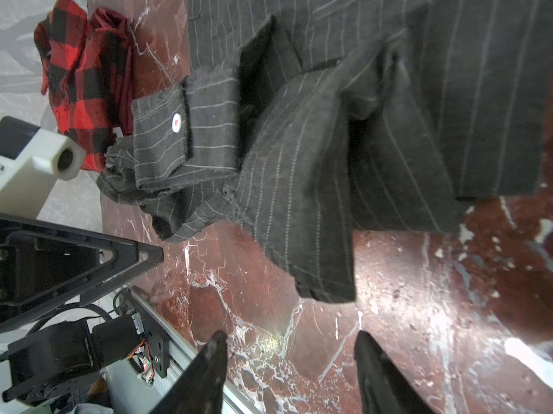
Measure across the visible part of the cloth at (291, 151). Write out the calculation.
Actual span: about 25.6 cm
Opposite edges: (108, 151), (540, 151)
Apparent span = 540 - 108 = 432 px
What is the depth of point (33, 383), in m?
0.283
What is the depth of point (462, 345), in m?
0.123
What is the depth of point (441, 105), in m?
0.102
